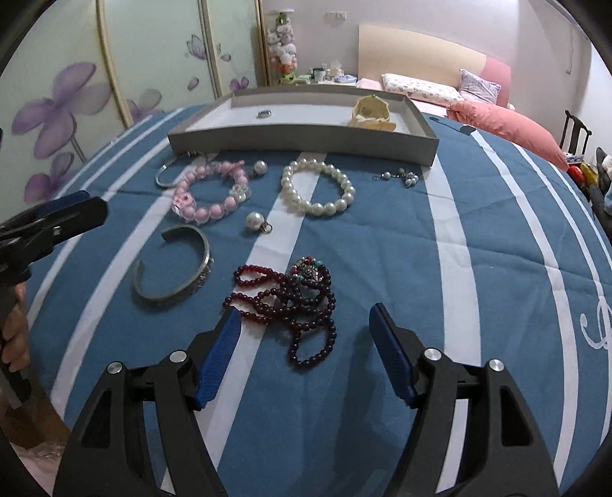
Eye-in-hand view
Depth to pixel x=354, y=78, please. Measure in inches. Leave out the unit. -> 62.9
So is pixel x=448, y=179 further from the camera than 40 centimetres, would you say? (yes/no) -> no
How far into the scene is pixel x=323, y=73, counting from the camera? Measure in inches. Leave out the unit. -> 62.6
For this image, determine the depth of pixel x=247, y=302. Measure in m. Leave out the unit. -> 0.135
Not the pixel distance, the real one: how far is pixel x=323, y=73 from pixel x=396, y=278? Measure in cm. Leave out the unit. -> 207.8
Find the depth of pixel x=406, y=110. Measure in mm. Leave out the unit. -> 313
